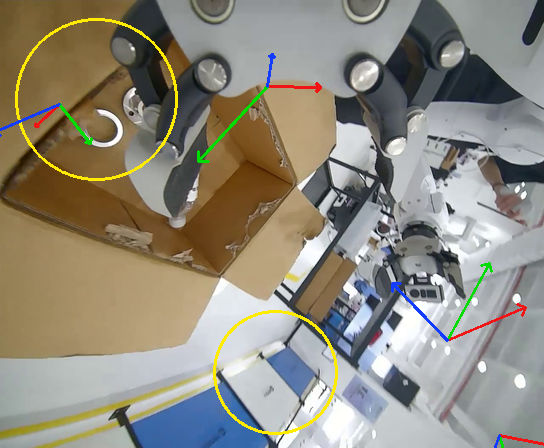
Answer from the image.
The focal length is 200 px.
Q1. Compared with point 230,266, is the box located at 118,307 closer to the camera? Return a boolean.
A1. True

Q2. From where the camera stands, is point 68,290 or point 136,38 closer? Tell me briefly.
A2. Point 136,38, it seems.

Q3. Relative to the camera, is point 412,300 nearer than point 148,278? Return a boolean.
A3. False

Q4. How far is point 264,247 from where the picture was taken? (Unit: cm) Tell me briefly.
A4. Roughly 40.7 cm from the viewpoint.

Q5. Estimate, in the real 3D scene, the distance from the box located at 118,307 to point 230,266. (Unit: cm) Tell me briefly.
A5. Straight line: 18.4 cm.

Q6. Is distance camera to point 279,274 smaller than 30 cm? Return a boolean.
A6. False

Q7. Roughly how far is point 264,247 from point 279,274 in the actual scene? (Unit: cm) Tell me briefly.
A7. That's roughly 7.6 cm.

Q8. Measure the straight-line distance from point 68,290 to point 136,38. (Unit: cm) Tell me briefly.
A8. About 21.0 cm apart.

